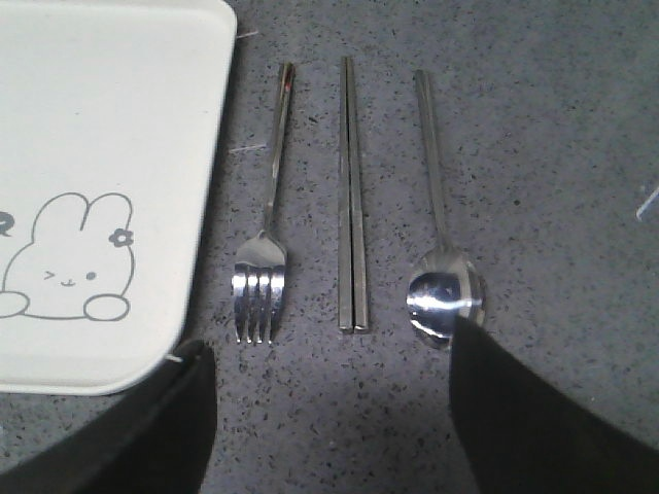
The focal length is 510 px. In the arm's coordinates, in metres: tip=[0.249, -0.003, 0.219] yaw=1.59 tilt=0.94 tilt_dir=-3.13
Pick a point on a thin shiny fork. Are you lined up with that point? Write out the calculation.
Thin shiny fork: at (257, 282)
Where the gripper would land if lowered straight down: (339, 460)
Error right in the image ≈ -0.038 m
Error up in the image ≈ 0.076 m
Image right, in the arm's axes = (cos(yaw), sin(yaw)) = (cos(1.59), sin(1.59)) = (-0.019, 1.000)
Image up, in the arm's axes = (-sin(yaw), cos(yaw)) = (-1.000, -0.019)
Move = error right × image right + error up × image up = -0.038 × (-0.019, 1.000) + 0.076 × (-1.000, -0.019) = (-0.075, -0.039) m
New position = tip + move = (0.249, -0.003) + (-0.075, -0.039) = (0.174, -0.042) m
Length of the move = √((-0.075)² + (-0.039)²) = 0.085 m
Lined up (within 0.02 m)? 0.085 ≥ 0.02, so no
